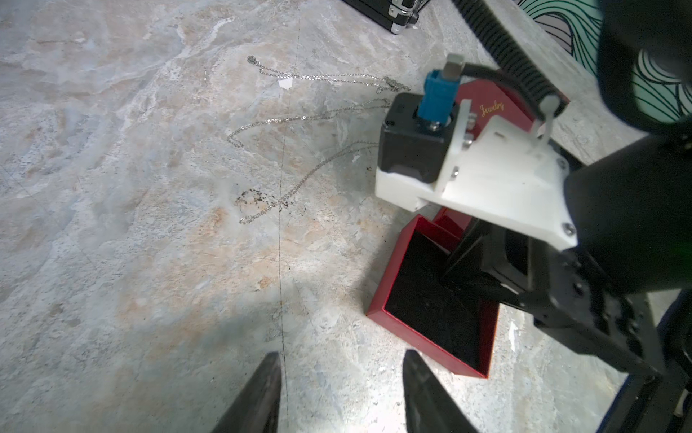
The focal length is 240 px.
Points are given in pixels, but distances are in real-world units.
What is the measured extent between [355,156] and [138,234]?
0.188m

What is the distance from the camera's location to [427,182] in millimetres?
117

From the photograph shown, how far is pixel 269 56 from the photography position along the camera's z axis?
275 millimetres

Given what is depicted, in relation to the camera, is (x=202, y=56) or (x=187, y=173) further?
(x=202, y=56)

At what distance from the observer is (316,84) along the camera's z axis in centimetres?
27.4

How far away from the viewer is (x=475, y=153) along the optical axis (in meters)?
0.113

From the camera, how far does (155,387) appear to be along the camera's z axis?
14.3 centimetres

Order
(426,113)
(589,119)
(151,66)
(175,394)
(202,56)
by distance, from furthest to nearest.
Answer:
(589,119) > (202,56) > (151,66) > (175,394) > (426,113)

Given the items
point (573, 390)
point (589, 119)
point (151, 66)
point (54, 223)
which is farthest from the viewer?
point (589, 119)

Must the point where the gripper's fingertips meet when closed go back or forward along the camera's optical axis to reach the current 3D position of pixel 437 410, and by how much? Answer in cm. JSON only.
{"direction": "back", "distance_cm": 3.1}

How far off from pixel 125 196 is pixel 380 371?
224 millimetres

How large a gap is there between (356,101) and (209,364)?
0.266m

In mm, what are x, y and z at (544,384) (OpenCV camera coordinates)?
(165, 124, 197)

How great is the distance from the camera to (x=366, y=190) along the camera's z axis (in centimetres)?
23.2

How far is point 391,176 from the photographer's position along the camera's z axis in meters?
0.121

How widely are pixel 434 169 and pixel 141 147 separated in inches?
8.97

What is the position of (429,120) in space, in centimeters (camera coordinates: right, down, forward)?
(4.0, -4.3, 11.1)

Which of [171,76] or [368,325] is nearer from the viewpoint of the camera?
[368,325]

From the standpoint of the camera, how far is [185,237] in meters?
0.179

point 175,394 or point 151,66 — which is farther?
point 151,66

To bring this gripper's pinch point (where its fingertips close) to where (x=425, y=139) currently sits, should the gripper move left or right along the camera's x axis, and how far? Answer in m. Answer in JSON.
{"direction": "right", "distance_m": 0.037}

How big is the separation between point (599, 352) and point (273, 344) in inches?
6.77

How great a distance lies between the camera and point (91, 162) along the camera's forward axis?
7.32 inches

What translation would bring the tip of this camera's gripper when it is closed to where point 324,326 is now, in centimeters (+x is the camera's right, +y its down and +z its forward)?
(-1.2, 2.1, 8.1)

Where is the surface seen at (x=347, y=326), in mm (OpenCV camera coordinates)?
(4, 73, 180)

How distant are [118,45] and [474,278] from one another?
37.1 centimetres

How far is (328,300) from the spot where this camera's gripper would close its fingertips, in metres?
0.090
